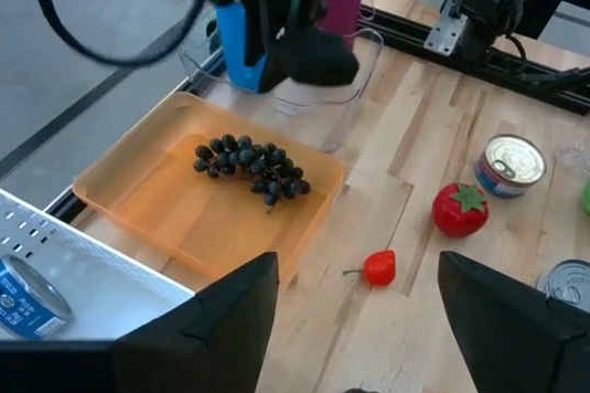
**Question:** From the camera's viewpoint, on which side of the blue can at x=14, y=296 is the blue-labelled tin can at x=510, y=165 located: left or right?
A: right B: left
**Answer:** A

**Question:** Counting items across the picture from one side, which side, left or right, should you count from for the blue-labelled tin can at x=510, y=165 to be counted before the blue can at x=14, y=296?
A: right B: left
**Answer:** A

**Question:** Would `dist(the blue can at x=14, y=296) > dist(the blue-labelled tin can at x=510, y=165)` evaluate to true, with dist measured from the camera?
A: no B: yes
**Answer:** A

